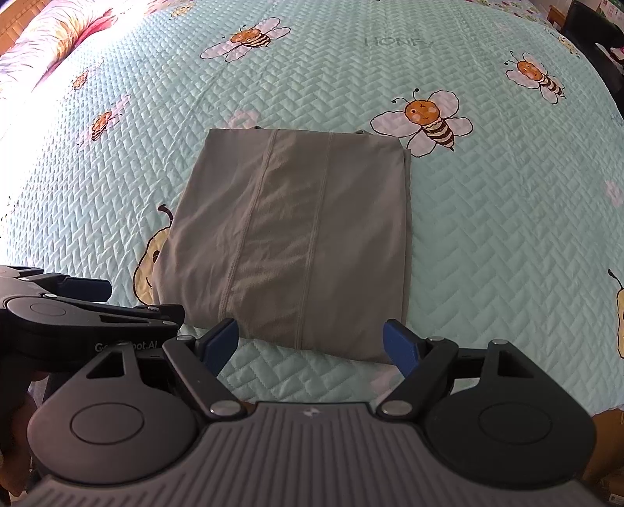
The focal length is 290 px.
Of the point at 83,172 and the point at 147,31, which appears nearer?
the point at 83,172

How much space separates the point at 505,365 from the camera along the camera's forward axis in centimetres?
7.5

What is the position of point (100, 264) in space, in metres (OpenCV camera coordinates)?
(-0.272, 0.013, 0.298)

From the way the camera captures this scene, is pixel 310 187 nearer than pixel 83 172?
Yes

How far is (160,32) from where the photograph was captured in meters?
0.54

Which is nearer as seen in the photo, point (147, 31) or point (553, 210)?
point (553, 210)

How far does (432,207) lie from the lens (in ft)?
0.94

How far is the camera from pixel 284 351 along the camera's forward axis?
0.819ft

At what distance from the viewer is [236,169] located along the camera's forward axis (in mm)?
309

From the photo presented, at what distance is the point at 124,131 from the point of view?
39.0 centimetres

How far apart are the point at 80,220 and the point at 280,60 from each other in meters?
0.41

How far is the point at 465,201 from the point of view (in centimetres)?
28.6

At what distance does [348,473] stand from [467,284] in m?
0.26

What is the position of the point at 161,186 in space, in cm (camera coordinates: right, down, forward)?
(-19.8, -8.8, 33.3)

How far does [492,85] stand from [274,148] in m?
0.38

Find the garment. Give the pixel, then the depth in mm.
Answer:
(296, 238), 265 mm

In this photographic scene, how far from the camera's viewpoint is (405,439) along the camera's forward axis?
4.9cm

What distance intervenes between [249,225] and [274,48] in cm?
37.7
